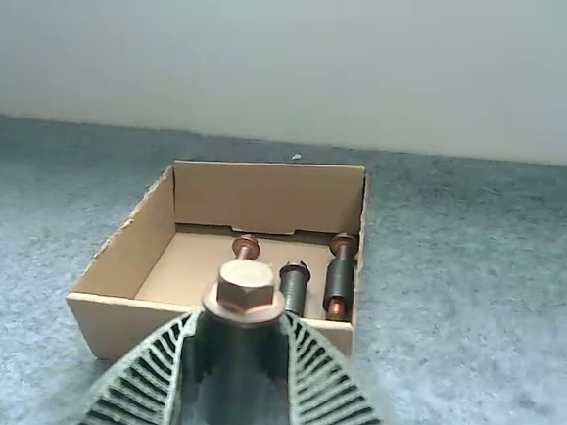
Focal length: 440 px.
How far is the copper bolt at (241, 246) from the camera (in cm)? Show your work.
Actual size ≈ 1.9 cm
Edges: (232, 246), (259, 246)
Size in the image = 259 − 232 = 27 px
Distance = focal length × actual size / size in the image = 440 × 1.9 / 27 = 31.0 cm
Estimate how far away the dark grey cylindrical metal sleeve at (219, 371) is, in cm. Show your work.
Actual size ≈ 1.9 cm
Edges: (195, 368), (265, 378)
Size in the image = √((265 − 195)² + (378 − 368)²) = 71 px
Distance = focal length × actual size / size in the image = 440 × 1.9 / 71 = 11.8 cm
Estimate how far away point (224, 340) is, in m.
0.112
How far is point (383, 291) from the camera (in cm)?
29.2
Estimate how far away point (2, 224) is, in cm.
40.1
